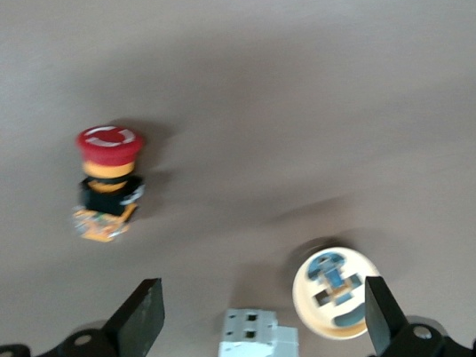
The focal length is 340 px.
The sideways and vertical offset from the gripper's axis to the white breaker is 0.9 cm left and 10.5 cm down.
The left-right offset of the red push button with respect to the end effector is 10.8 cm left.
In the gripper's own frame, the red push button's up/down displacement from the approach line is 3.5 cm up.
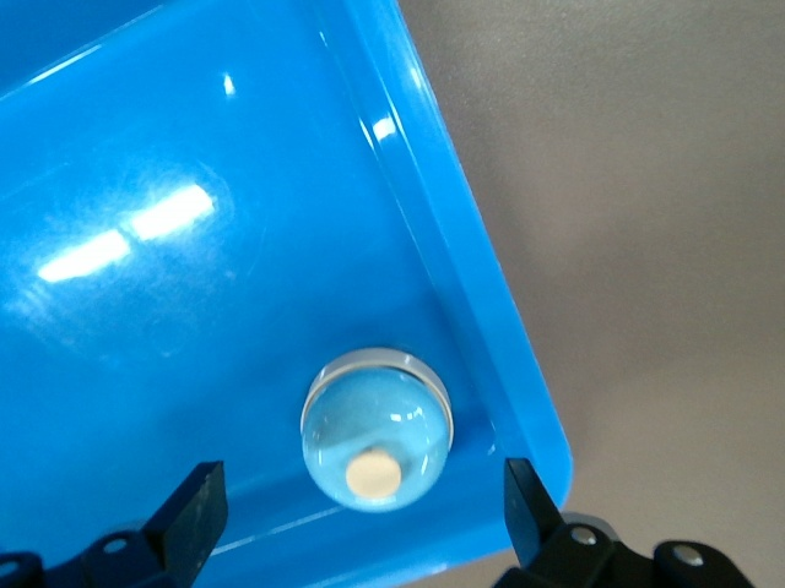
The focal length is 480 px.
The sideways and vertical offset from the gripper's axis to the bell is 0.5 cm right and 0.9 cm up.
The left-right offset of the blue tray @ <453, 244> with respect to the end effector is 3.0 cm right.
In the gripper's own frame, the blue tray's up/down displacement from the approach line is 7.7 cm up.
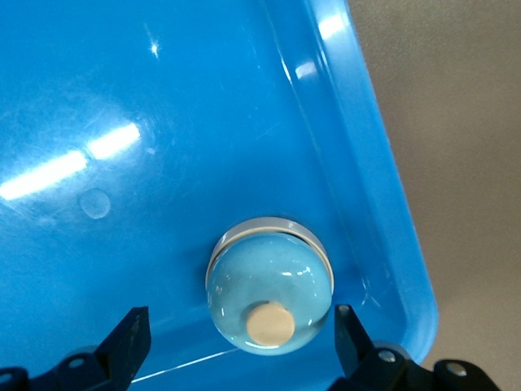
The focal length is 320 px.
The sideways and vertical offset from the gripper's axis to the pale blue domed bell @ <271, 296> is 1.4 cm right and 2.1 cm up.
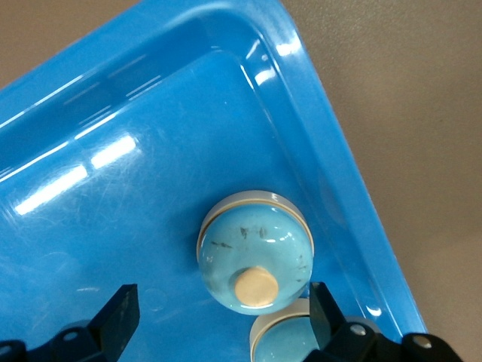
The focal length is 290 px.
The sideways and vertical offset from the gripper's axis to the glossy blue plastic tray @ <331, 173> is 5.0 cm right and 6.7 cm up.
